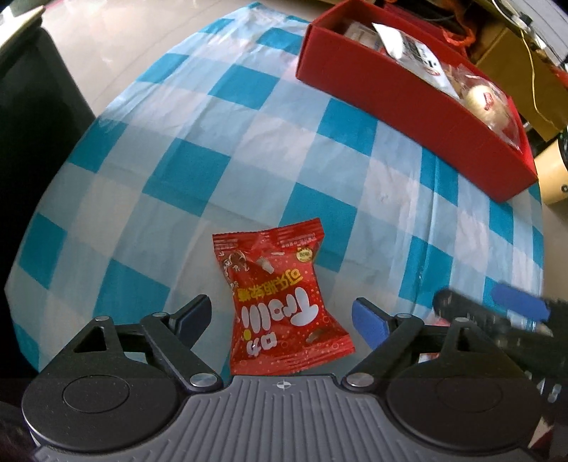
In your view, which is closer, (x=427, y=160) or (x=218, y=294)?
(x=218, y=294)

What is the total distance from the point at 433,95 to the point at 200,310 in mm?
248

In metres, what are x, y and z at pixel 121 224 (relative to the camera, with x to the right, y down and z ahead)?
(-0.126, -0.013, 0.180)

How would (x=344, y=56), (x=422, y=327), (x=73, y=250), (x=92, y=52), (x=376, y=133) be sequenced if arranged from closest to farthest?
(x=422, y=327) < (x=73, y=250) < (x=344, y=56) < (x=376, y=133) < (x=92, y=52)

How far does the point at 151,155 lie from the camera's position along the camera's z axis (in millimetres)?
196

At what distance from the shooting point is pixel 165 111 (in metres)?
0.210

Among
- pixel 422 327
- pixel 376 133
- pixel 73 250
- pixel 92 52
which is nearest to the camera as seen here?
pixel 422 327

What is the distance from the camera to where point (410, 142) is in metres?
0.243

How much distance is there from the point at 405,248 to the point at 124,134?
0.271 metres

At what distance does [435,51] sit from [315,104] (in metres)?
0.233

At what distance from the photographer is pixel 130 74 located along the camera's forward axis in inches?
21.54

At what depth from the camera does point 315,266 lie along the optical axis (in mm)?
194

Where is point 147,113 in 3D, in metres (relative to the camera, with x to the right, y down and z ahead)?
(-0.128, -0.119, 0.206)

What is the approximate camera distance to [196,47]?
9.44 inches

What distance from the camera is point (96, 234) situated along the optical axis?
17.5 cm

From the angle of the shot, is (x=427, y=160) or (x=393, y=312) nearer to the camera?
(x=393, y=312)

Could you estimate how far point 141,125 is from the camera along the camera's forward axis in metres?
0.202

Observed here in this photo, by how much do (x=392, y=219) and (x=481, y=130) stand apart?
0.433ft

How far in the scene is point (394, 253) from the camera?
0.677 ft

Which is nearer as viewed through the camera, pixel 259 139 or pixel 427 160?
pixel 259 139

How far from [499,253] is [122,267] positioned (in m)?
0.372

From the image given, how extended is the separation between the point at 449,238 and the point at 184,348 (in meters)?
0.243

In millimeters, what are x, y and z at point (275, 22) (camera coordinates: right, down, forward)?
(-12, -306, 280)
